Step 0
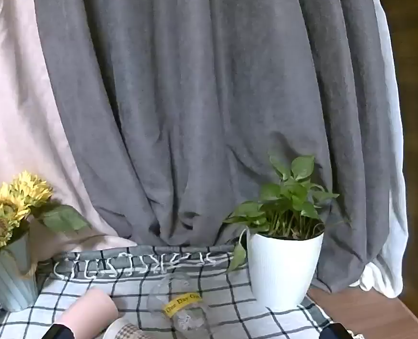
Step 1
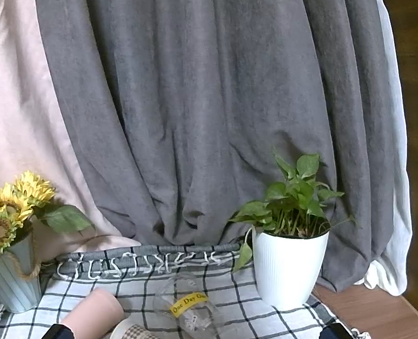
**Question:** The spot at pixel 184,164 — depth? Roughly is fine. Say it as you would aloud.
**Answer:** twenty-four inches

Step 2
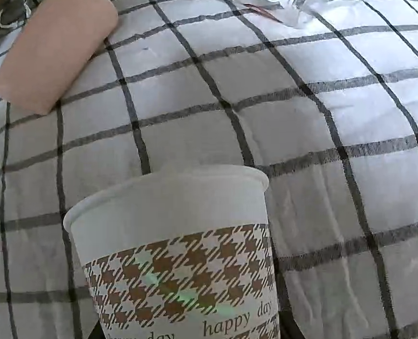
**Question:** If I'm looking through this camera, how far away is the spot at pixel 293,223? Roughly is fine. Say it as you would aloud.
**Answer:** six inches

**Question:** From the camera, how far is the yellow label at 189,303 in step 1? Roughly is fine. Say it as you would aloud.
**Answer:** seventeen inches

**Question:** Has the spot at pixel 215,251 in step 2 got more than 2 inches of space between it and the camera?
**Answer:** yes

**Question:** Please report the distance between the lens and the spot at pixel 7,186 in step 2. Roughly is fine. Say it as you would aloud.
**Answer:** eight inches

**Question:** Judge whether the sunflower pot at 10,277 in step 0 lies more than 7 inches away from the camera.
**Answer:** yes

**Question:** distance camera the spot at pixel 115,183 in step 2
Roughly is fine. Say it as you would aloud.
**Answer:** seven inches

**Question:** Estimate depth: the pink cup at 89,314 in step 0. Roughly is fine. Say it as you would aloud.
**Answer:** seventeen inches

